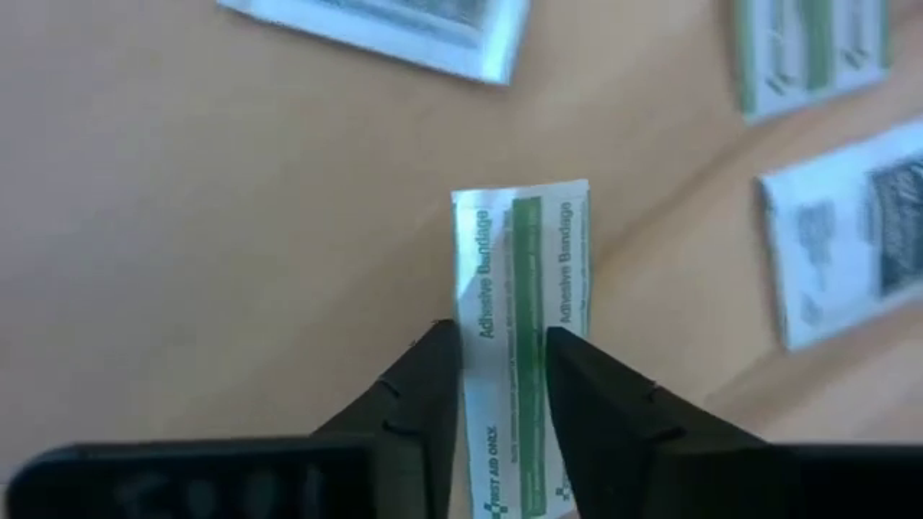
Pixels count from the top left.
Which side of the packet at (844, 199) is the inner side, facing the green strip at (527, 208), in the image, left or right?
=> left
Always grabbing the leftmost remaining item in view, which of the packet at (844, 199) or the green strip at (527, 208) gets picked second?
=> the packet
